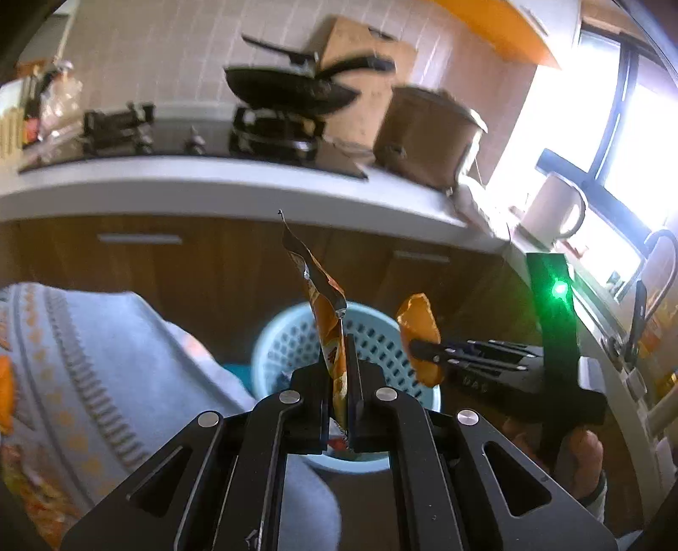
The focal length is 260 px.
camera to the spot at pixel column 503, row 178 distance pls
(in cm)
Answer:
92.7 cm
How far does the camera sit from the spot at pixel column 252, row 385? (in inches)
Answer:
11.6 in
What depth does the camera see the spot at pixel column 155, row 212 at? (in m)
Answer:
0.278 m
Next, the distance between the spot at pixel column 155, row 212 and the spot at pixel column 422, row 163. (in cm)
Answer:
56.5 cm
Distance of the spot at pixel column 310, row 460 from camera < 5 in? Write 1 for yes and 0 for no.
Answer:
0
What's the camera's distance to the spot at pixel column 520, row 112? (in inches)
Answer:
27.9 in
